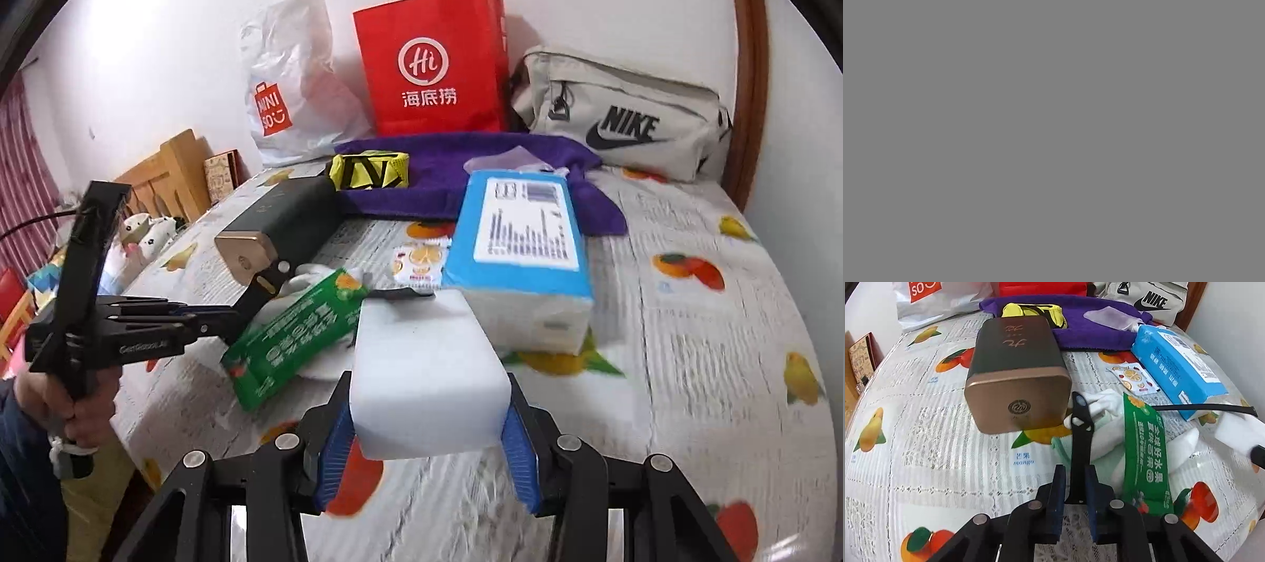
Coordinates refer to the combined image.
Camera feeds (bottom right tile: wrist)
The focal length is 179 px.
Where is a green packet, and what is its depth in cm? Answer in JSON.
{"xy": [1147, 453], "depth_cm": 14.0}
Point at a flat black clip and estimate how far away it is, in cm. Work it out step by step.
Location: (1079, 432)
Opposite edges: (1077, 504), (1084, 397)
Size in the image = √((1084 − 1077)² + (504 − 397)²) = 107 px
True size ≈ 8.6 cm
Distance from the camera = focal length × true size ÷ size in the image = 179 × 8.6 ÷ 107 = 14.4 cm
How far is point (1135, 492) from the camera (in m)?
0.12
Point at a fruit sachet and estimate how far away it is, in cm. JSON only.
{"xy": [1135, 378], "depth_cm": 23.4}
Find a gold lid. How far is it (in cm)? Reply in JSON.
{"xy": [1018, 395], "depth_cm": 12.5}
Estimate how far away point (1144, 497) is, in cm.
11.6
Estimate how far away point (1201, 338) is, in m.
0.55
